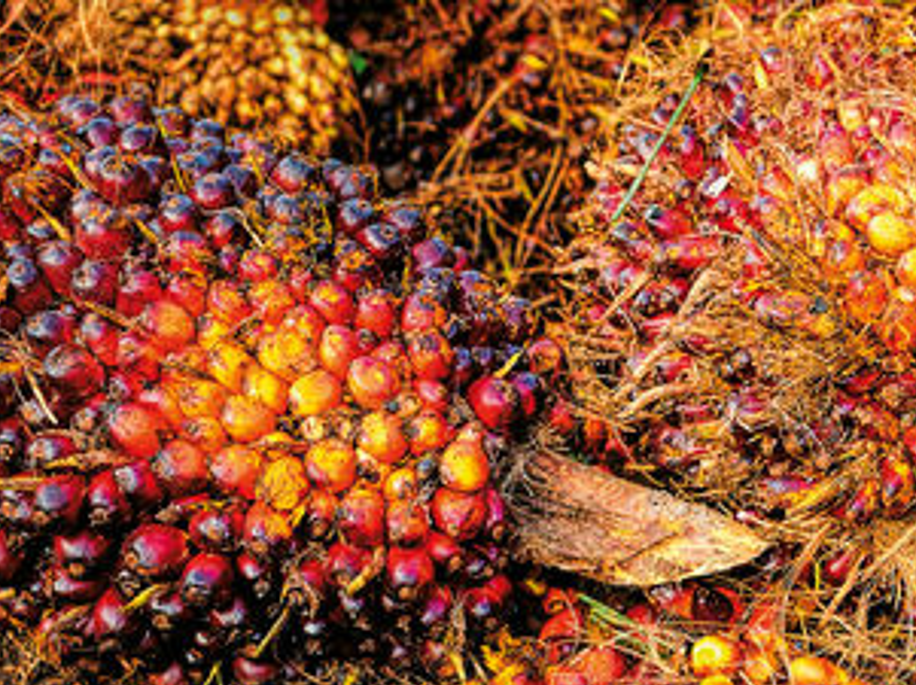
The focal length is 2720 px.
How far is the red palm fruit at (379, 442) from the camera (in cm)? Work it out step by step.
Edges: (382, 411), (382, 465)
Actual span ≈ 3.0 cm
Span in the image = 465 − 411 = 54 px
Depth = focal length × actual span / span in the image = 2720 × 3.0 / 54 = 151.1 cm
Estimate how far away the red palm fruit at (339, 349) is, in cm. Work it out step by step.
Edges: (350, 328), (324, 369)
Actual span ≈ 2.7 cm
Span in the image = √((350 − 324)² + (369 − 328)²) = 49 px
Depth = focal length × actual span / span in the image = 2720 × 2.7 / 49 = 149.9 cm
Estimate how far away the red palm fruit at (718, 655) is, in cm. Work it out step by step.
Edges: (688, 655), (740, 655)
Actual span ≈ 3.0 cm
Span in the image = 740 − 688 = 52 px
Depth = focal length × actual span / span in the image = 2720 × 3.0 / 52 = 156.9 cm
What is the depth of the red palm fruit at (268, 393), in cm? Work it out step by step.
Edges: (243, 378), (288, 402)
Actual span ≈ 2.9 cm
Span in the image = √((288 − 243)² + (402 − 378)²) = 51 px
Depth = focal length × actual span / span in the image = 2720 × 2.9 / 51 = 154.7 cm
